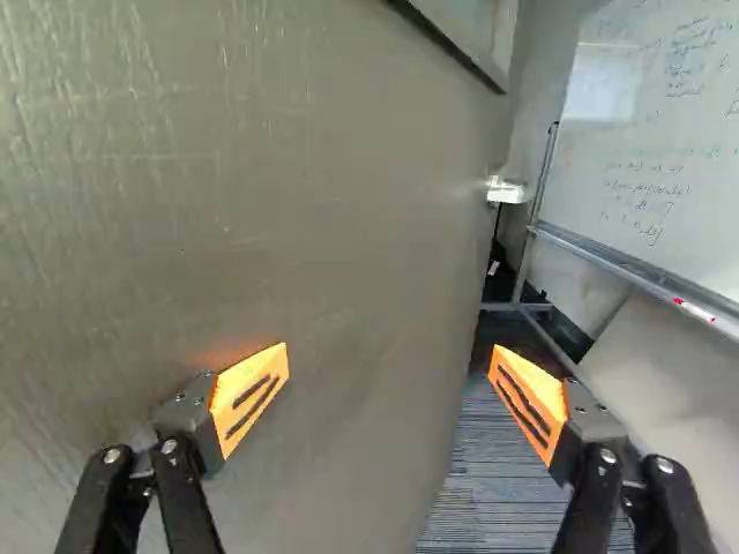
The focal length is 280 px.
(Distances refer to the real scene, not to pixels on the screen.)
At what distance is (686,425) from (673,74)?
3.976 feet

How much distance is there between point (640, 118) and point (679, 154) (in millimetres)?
244

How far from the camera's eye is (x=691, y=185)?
0.83 metres

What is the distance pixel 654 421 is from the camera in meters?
1.07

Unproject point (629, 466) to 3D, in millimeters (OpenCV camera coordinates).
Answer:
(93, 67, 100)

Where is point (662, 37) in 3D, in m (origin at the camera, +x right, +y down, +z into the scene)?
(0.979, -0.870, 0.896)

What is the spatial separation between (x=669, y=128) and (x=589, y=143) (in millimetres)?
414

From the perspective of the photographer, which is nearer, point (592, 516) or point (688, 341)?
point (592, 516)

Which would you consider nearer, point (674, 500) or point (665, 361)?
point (674, 500)

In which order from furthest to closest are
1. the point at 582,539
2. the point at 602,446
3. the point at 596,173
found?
the point at 596,173 → the point at 602,446 → the point at 582,539

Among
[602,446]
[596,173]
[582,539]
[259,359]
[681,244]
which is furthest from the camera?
[596,173]

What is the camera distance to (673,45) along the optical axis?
85.4cm

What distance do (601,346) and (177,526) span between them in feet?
5.80

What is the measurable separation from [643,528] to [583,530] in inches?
1.47

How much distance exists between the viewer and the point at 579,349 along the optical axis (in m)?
1.59

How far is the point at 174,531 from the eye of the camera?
3.05 inches

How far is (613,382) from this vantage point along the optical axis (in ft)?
4.22

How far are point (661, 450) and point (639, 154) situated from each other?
113.9cm

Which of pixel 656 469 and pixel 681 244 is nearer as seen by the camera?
pixel 656 469

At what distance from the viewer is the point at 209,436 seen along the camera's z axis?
113mm

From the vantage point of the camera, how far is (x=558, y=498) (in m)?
0.92

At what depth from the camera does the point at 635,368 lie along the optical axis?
3.849 feet

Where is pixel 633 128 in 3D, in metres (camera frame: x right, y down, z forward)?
(0.972, -0.611, 1.033)
